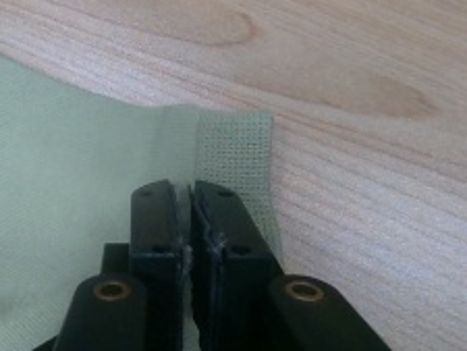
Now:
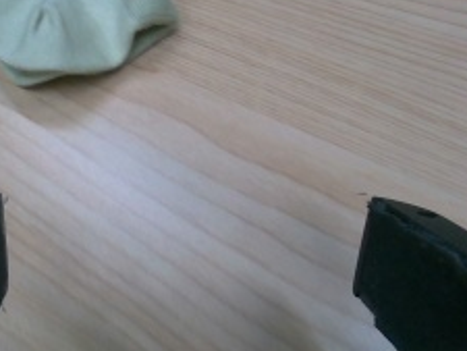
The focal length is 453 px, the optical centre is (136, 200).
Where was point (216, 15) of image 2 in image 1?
hidden
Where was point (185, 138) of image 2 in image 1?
out of view
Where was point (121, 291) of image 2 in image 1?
out of view
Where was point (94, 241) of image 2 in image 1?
out of view
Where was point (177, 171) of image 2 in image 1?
out of view
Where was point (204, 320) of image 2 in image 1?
out of view
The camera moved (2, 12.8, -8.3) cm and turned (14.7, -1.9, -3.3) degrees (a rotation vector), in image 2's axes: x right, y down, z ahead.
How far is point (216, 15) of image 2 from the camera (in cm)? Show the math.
Match in image 1: hidden, so can't triangulate
Estimated depth ≈ 17.9 cm
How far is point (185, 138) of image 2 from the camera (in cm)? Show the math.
Match in image 1: out of view, so can't triangulate
Estimated depth ≈ 15.0 cm
